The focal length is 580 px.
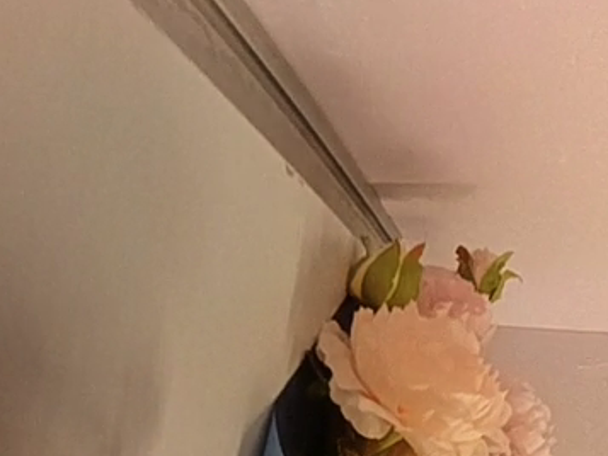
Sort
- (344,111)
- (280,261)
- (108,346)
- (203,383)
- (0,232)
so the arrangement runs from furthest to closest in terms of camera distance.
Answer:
(344,111)
(280,261)
(203,383)
(108,346)
(0,232)

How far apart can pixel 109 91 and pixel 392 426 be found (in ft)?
0.391

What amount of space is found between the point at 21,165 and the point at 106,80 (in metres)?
0.023

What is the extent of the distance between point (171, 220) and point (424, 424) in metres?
0.095

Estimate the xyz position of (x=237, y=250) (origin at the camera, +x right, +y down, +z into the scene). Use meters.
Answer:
(-0.015, 0.005, 0.133)

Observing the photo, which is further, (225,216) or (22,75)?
(225,216)

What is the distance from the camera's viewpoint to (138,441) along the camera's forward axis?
99 millimetres

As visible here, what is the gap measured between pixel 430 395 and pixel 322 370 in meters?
0.044

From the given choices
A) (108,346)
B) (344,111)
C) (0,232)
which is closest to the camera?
(0,232)

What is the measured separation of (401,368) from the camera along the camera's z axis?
16.2cm

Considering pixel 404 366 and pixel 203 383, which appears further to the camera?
pixel 404 366

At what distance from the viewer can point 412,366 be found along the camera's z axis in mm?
162

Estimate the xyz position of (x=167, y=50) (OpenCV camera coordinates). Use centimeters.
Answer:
(-2.5, -3.4, 10.4)

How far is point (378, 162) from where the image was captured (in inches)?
10.29

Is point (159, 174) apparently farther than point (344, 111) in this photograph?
No

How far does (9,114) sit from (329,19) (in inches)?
4.55

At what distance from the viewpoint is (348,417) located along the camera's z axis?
0.160 metres

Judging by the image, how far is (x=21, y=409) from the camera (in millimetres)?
72

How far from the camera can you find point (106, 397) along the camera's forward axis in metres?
0.090

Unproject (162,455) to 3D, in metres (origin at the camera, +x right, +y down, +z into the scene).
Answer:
(-0.027, 0.045, 0.106)

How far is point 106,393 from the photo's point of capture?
3.56 inches

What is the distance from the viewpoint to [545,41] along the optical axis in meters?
0.156
